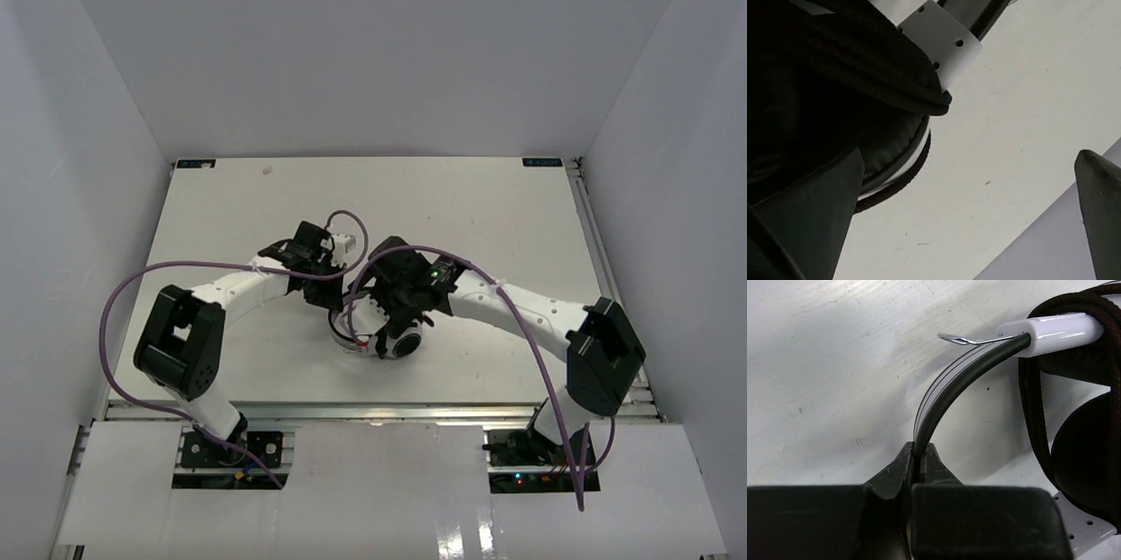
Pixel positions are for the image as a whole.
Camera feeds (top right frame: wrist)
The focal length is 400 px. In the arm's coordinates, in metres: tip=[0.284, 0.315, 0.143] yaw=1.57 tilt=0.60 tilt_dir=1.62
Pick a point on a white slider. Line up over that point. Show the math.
White slider: pixel (943, 40)
Spot straight below the gripper: (927, 107)
Offset right in the image ≈ 0.027 m
Offset up in the image ≈ 0.002 m
Image right, in the arm's axes = (cos(yaw), sin(yaw)) = (cos(1.57), sin(1.57)) = (0.001, 1.000)
Image up, in the arm's axes = (-sin(yaw), cos(yaw)) = (-1.000, 0.001)
Move = offset right · image right + offset up · image up = 0.027 · (0.001, 1.000) + 0.002 · (-1.000, 0.001) = (-0.002, 0.027) m
Goal = tip + move = (0.284, 0.315) + (-0.002, 0.027) = (0.282, 0.342) m
Distance to move = √((-0.002)² + 0.027²) = 0.027 m
Already lined up (within 0.02 m)? 0.027 ≥ 0.02, so no
